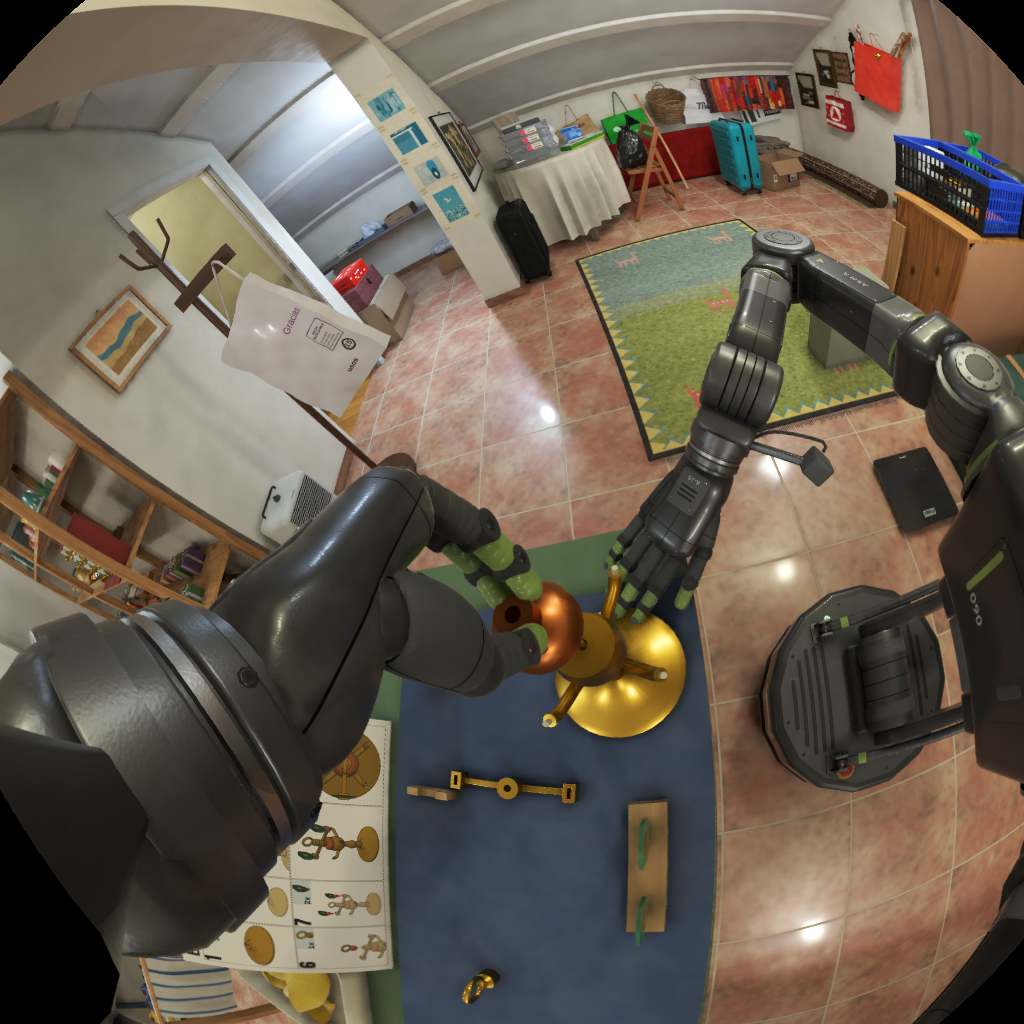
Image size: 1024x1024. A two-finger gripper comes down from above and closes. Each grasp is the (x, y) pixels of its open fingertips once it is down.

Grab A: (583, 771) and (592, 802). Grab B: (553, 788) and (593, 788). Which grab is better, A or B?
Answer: B

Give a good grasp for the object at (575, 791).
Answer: [[557, 789], [589, 792]]

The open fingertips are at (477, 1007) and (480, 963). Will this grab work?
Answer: Yes

